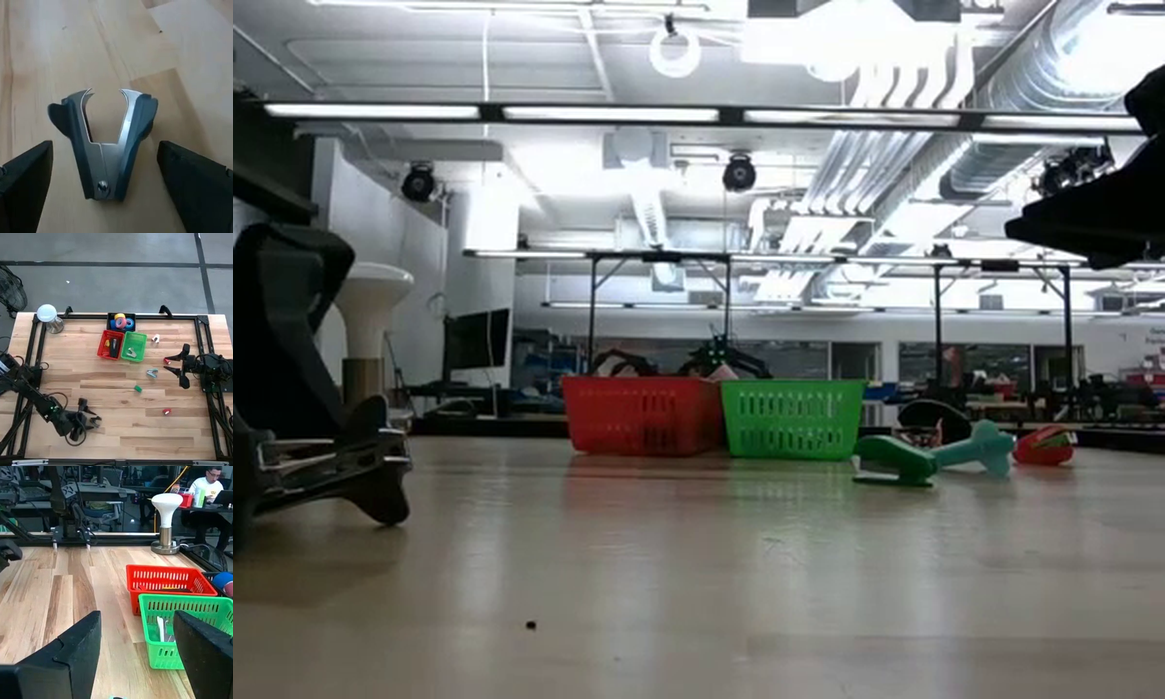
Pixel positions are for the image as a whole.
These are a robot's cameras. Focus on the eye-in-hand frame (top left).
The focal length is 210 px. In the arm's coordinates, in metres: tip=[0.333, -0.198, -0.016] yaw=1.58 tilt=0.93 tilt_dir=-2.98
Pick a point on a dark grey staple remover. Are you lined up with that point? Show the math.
Dark grey staple remover: at (103, 145)
Where the gripper would land if lowered vertically: (108, 154)
Offset right in the image ≈ 0.000 m
Offset up in the image ≈ -0.006 m, after correcting for the viewing angle (in raw pixels, the point is above the landing spot)
Image right, in the arm's axes = (cos(yaw), sin(yaw)) = (cos(1.58), sin(1.58)) = (-0.009, 1.000)
Image up, in the arm's axes = (-sin(yaw), cos(yaw)) = (-1.000, -0.009)
Move = offset right × image right + offset up × image up = 0.000 × (-0.009, 1.000) + (-0.006) × (-1.000, -0.009) = (0.006, 0.000) m
Goal = tip + move = (0.333, -0.198) + (0.006, 0.000) = (0.339, -0.198) m
Distance to move = √(0.006² + 0.000²) = 0.006 m
Lined up (within 0.02 m)? 0.006 < 0.02, so yes
